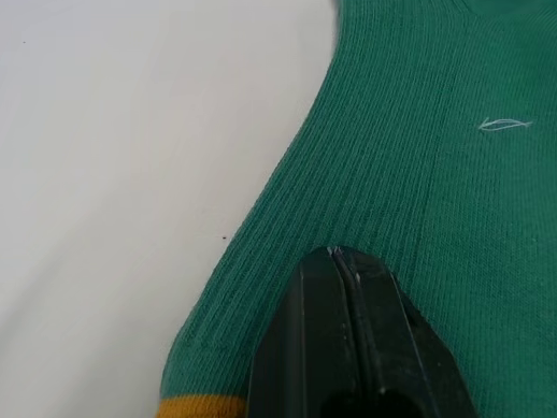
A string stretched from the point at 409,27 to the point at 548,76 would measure 4.7 cm.
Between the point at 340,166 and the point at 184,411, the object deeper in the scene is the point at 340,166.
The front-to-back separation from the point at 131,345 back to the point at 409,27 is 4.2 cm.
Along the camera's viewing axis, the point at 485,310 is 8.7 cm out.
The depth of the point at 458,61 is 13.5 cm.
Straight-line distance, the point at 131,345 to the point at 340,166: 6.7 cm.
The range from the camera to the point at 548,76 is 12.6 cm.
